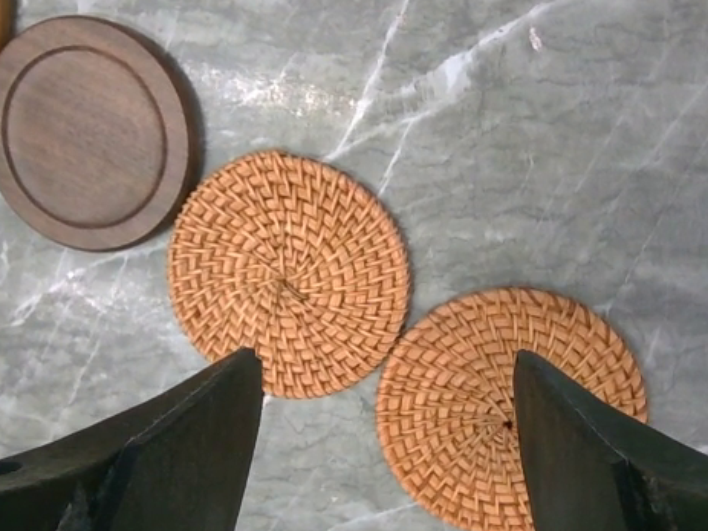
> how far away is point (554,123) from the camera in this shot
I need it in cm.
21.5 cm
> What's the length of the vector from point (635,204) to point (5,413), in cm?
28.8 cm
> Point (211,521) or point (86,48), farther from camera?
Point (86,48)
